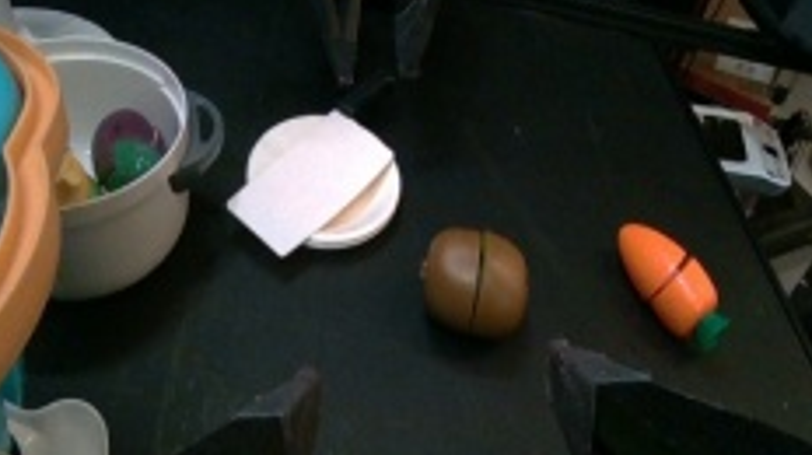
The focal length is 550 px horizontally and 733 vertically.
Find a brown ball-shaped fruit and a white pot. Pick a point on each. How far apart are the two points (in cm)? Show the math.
Brown ball-shaped fruit: pixel (474, 281), depth ≈ 32.3 cm
White pot: pixel (99, 162), depth ≈ 33.2 cm
Offset in the image plane ≈ 23.3 cm
Depth offset = 33.2 - 32.3 = 0.9 cm
Straight-line distance = √(offset in the image plane² + depth offset²) = √(23.3² + 0.9²) = 23.3 cm
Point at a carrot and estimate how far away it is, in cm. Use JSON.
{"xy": [663, 274], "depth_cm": 36.8}
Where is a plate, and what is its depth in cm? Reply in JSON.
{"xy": [281, 145], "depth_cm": 40.6}
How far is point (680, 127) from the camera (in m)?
0.541
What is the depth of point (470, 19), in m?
0.584
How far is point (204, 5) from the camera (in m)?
0.510
